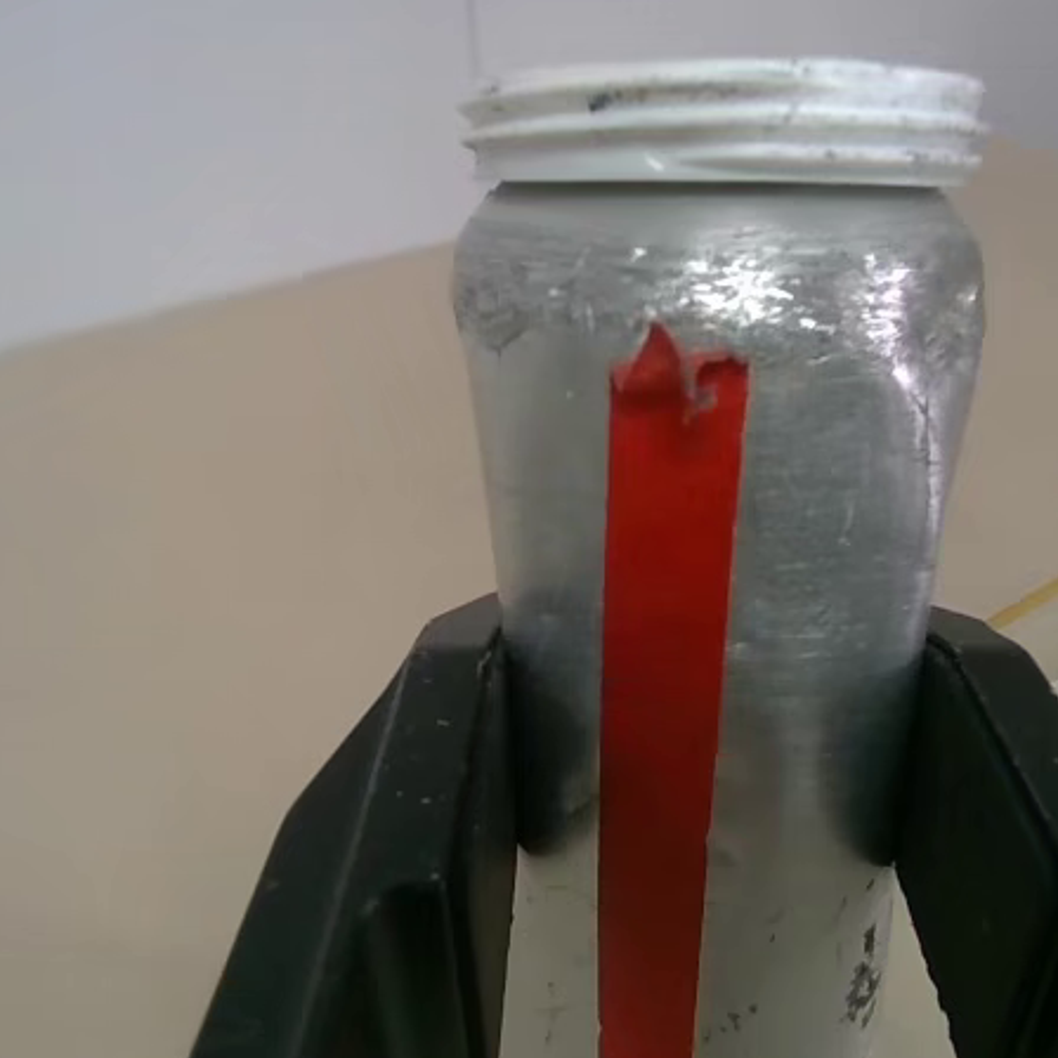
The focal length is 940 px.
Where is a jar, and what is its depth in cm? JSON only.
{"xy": [716, 591], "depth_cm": 6.8}
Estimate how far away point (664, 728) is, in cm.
7.3
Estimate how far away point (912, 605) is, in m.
0.076
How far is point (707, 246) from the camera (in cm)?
6.4
